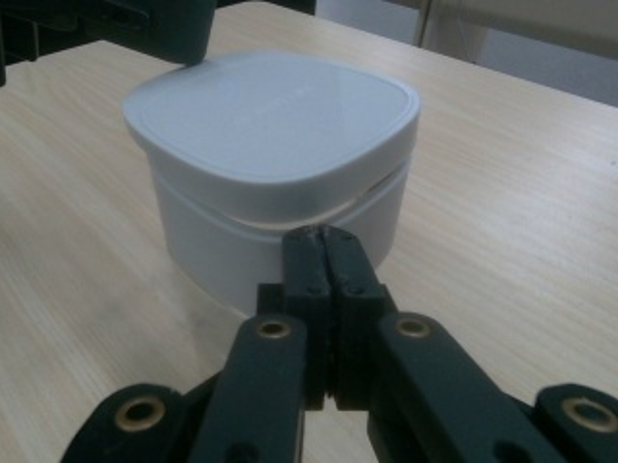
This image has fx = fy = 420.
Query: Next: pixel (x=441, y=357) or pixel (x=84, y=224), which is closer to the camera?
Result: pixel (x=441, y=357)
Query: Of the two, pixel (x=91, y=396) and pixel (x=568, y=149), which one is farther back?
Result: pixel (x=568, y=149)
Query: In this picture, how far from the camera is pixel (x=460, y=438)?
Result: 4.9 cm
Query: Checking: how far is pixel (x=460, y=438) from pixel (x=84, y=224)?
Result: 26.0 cm
